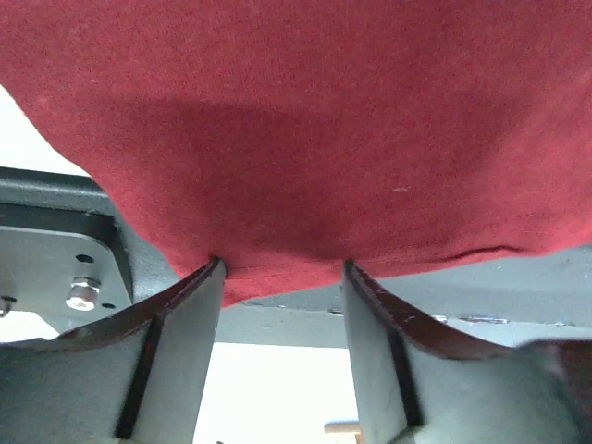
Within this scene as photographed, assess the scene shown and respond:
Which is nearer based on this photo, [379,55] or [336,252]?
[379,55]

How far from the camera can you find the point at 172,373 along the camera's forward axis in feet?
0.295

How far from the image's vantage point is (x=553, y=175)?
0.369ft

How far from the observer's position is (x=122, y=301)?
160 mm

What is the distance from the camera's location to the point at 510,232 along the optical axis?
0.133m

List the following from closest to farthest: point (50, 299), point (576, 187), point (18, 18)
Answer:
point (18, 18) < point (576, 187) < point (50, 299)

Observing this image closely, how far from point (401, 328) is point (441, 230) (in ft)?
0.209

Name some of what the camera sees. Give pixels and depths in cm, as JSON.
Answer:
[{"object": "silver hex screw", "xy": [82, 295], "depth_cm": 15.4}, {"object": "dark grey metal mounting plate", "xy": [55, 250], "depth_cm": 12.9}]

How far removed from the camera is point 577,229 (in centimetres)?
12.9

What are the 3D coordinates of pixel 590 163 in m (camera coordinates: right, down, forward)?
(0.089, -0.018, 0.108)

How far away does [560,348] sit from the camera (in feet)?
0.106

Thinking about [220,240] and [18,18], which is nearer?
[18,18]

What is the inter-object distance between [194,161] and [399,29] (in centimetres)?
6.4

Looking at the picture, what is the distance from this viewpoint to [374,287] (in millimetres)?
110

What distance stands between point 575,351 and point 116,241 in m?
0.137

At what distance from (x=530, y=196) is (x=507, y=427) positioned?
105mm

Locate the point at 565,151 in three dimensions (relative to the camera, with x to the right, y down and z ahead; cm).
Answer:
(8.0, -2.2, 10.6)

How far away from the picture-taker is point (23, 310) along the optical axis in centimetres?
16.9
